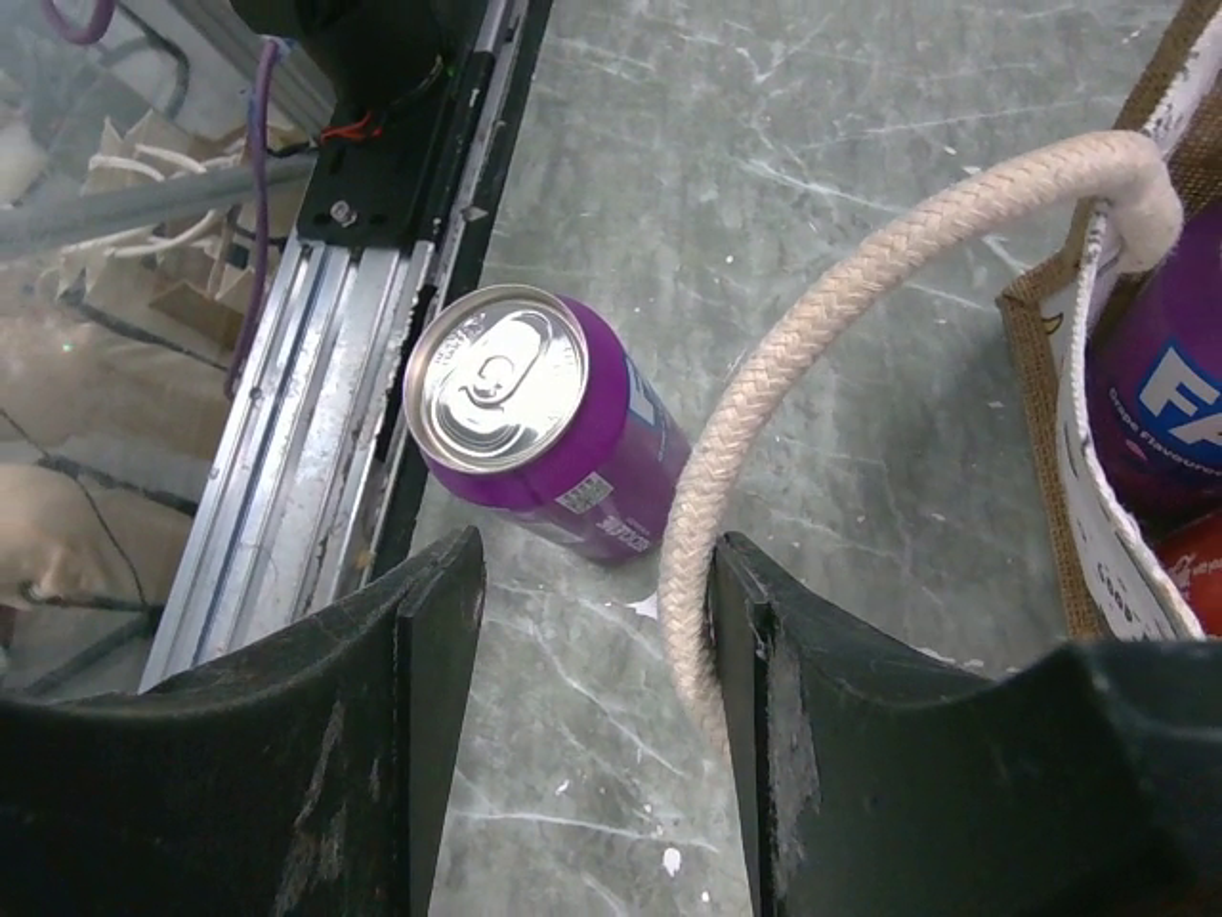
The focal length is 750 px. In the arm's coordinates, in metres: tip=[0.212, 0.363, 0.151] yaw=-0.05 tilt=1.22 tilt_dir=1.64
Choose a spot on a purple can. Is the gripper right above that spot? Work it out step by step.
Purple can: at (537, 421)
Spot straight below the gripper: (724, 613)
Offset right in the image ≈ -0.029 m
Offset up in the image ≈ 0.037 m
Image right, in the arm's axes = (cos(yaw), sin(yaw)) = (cos(-0.05), sin(-0.05)) = (0.999, -0.050)
Image up, in the arm's axes = (-sin(yaw), cos(yaw)) = (0.050, 0.999)
Move = offset right * image right + offset up * image up = -0.029 * (0.999, -0.050) + 0.037 * (0.050, 0.999) = (-0.027, 0.038) m
New position = tip + move = (0.212, 0.363) + (-0.027, 0.038) = (0.185, 0.401) m
Length of the move = sqrt((-0.027)^2 + 0.038^2) = 0.047 m
Lined up (within 0.02 m)? 0.047 >= 0.02, so no
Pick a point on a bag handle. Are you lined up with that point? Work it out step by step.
Bag handle: at (1117, 167)
Spot straight below the gripper: (724, 613)
Offset right in the image ≈ 0.093 m
Offset up in the image ≈ 0.052 m
Image right, in the arm's axes = (cos(yaw), sin(yaw)) = (cos(-0.05), sin(-0.05)) = (0.999, -0.050)
Image up, in the arm's axes = (-sin(yaw), cos(yaw)) = (0.050, 0.999)
Move = offset right * image right + offset up * image up = 0.093 * (0.999, -0.050) + 0.052 * (0.050, 0.999) = (0.096, 0.047) m
New position = tip + move = (0.212, 0.363) + (0.096, 0.047) = (0.308, 0.410) m
Length of the move = sqrt(0.096^2 + 0.047^2) = 0.107 m
Lined up (within 0.02 m)? 0.107 >= 0.02, so no
